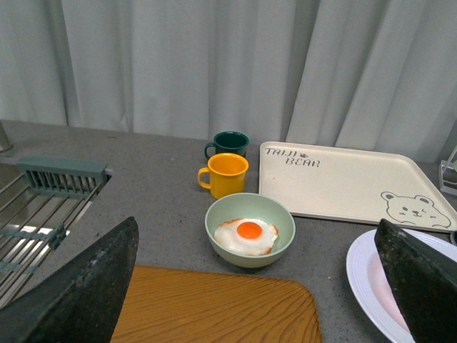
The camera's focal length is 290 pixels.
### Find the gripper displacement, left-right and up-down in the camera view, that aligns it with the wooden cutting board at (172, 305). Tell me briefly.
Move 3.1 inches to the left and 10.0 inches down.

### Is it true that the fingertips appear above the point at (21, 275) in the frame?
Yes.

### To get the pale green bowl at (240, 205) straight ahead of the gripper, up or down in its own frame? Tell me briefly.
Go down.

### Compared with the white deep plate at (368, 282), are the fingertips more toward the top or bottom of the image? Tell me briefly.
The fingertips are nearer the top of the image than the white deep plate at (368, 282).

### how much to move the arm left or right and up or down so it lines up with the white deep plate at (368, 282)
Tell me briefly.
Correction is 7.1 inches to the right and 9.9 inches down.

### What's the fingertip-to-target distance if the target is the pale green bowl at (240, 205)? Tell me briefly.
About 15.1 inches straight-line.

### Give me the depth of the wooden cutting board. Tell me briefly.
Around 14.0 inches.

